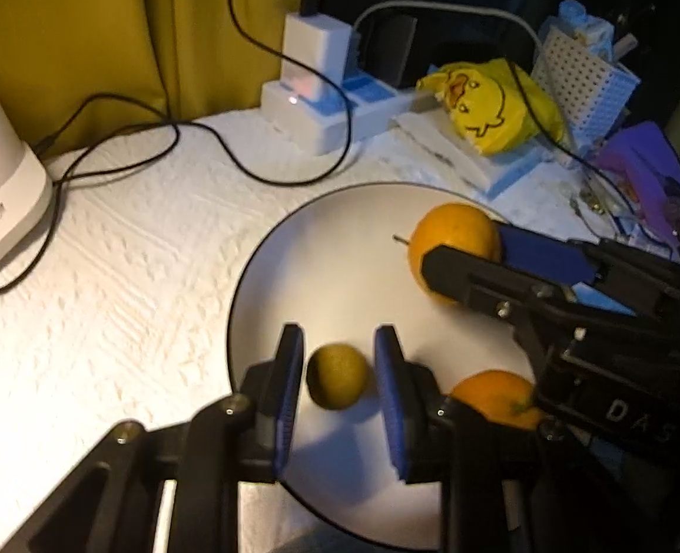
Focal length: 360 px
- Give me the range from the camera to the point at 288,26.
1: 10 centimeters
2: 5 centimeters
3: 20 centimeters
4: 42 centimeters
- 3: 20 centimeters
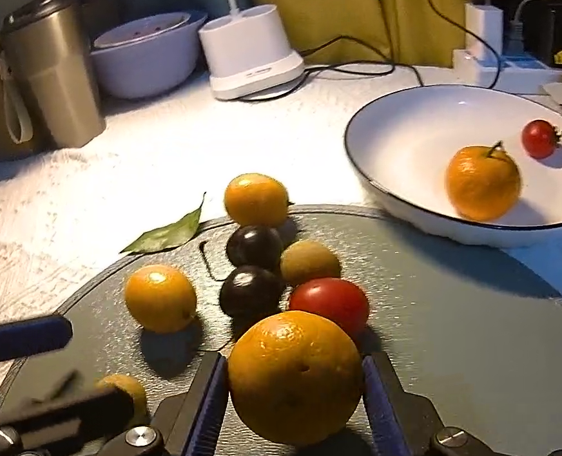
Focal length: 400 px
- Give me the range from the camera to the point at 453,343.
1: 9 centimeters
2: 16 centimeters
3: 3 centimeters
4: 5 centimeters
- 2: 16 centimeters
